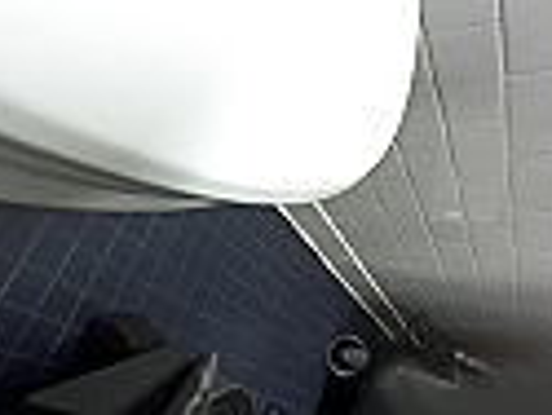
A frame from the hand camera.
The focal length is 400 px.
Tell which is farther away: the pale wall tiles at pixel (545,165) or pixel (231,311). Pixel (231,311).
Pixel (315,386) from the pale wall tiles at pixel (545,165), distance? ~92.8 cm.
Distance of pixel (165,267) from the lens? ~70.2 cm.
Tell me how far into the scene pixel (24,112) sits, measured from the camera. ~7.8 cm.
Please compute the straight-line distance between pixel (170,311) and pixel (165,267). ~8.3 cm.
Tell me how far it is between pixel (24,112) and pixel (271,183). ~8.0 cm.
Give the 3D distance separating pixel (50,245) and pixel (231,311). ~42.9 cm.
